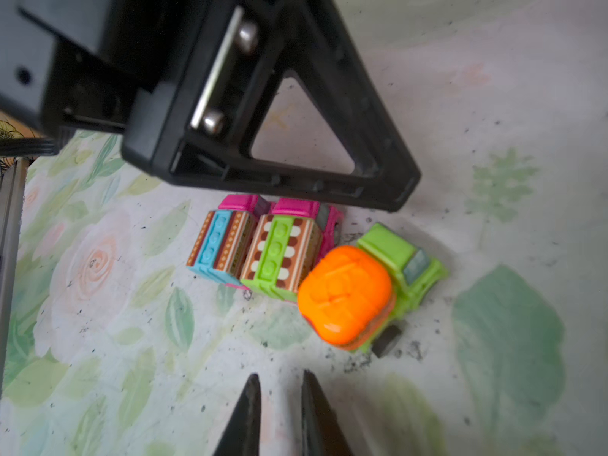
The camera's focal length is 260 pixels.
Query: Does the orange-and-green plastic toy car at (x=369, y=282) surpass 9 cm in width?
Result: No.
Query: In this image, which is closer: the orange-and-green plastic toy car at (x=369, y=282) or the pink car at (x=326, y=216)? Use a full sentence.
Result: Between the orange-and-green plastic toy car at (x=369, y=282) and the pink car at (x=326, y=216), the one closer to the camera is the orange-and-green plastic toy car.
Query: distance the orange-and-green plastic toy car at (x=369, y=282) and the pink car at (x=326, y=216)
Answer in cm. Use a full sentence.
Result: The vector from the orange-and-green plastic toy car at (x=369, y=282) to the pink car at (x=326, y=216) has a length of 4.0 cm.
